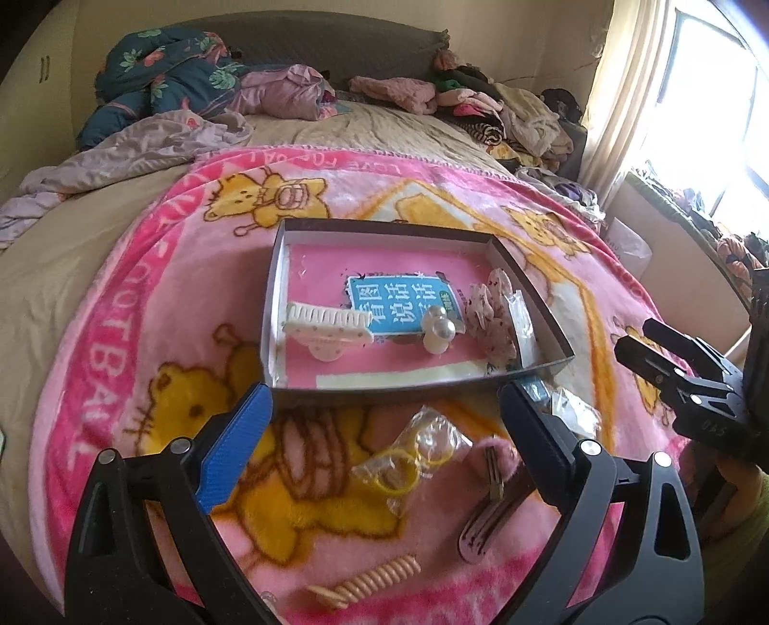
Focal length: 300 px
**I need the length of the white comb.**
roughly 2.9 inches

